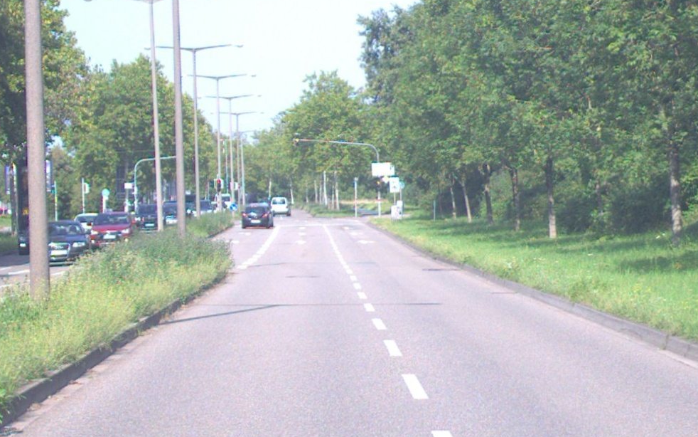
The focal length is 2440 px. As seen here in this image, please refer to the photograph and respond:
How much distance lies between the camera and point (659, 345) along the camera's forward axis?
27885 mm

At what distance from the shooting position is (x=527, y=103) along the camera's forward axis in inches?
2732

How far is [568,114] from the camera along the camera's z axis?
68.1 m

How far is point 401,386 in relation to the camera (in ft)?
70.0

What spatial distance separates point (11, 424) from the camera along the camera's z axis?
1631 cm

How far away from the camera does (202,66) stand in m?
62.9

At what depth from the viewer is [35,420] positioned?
17732 millimetres

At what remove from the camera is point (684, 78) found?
143 feet

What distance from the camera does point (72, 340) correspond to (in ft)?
73.1
